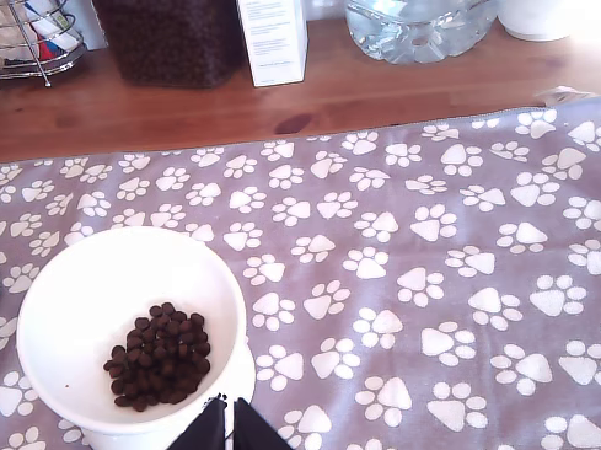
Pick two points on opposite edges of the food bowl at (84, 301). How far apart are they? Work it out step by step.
Physical size ~ 12.8 cm
Edges: (44, 401), (231, 273)
Size in pixels = sqrt((231 - 44)**2 + (401 - 273)**2) = 227 px
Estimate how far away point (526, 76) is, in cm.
52.2
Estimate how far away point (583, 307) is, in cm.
34.8
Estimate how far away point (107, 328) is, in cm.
35.6
